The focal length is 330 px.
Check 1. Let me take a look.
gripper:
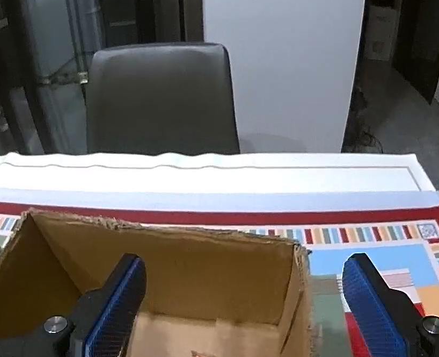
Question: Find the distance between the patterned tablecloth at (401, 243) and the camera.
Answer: Around 40 cm.

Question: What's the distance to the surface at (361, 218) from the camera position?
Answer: Estimated at 44 cm.

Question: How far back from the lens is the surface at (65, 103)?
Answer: Close to 152 cm.

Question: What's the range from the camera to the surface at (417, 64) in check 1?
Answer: Estimated at 249 cm.

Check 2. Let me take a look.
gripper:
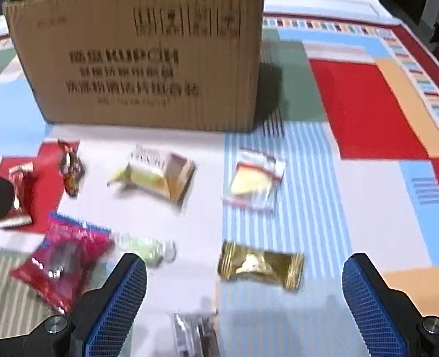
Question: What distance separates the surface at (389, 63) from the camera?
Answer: About 41 cm from the camera.

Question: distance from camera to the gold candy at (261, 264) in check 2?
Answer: 22 cm or so.

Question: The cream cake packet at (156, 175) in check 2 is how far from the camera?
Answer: 25 cm or so.

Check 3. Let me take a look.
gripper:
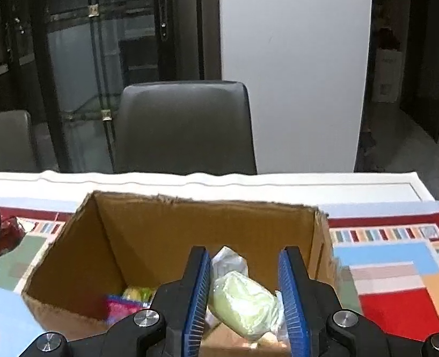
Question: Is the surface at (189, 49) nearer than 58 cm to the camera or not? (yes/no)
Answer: no

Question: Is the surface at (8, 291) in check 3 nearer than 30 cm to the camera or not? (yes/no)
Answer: no

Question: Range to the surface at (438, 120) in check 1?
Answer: 209 cm or so.

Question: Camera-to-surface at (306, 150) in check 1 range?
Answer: Roughly 144 cm.

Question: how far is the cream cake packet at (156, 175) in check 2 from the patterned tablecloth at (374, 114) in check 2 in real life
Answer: It's about 25 cm.

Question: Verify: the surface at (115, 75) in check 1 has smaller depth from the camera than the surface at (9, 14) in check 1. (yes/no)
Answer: yes

